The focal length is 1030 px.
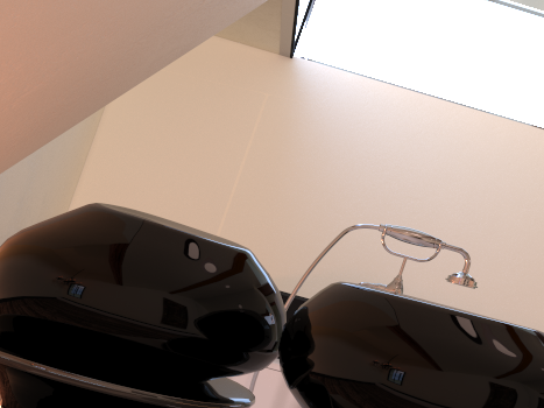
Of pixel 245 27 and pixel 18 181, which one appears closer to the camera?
pixel 18 181

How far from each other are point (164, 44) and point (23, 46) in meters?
0.66

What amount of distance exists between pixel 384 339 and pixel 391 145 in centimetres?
499

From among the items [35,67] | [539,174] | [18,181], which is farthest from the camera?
[539,174]

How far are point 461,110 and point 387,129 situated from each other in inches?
15.8

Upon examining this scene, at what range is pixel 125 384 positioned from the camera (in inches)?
14.8

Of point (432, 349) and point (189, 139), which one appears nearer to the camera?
point (432, 349)

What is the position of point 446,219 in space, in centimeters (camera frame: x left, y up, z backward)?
(-90, -8, -524)

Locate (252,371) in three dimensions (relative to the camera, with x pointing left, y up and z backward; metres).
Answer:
(0.01, -0.07, -0.41)

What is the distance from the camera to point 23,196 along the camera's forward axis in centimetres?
430

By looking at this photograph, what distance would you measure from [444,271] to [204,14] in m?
2.94

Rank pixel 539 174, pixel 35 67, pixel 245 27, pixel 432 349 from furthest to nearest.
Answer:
pixel 539 174, pixel 245 27, pixel 35 67, pixel 432 349

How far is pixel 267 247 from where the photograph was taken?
206 inches

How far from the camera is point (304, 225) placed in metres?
5.24

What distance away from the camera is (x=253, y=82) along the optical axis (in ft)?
17.4

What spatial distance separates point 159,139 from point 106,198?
0.39 meters

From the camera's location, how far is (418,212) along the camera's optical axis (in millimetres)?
5247

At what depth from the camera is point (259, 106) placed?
17.4ft

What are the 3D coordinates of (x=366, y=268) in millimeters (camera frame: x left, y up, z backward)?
(-481, -329, -5226)

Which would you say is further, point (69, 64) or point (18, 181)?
point (18, 181)

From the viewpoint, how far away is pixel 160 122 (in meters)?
5.28

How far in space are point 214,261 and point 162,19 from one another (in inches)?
81.7

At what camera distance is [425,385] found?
32 cm
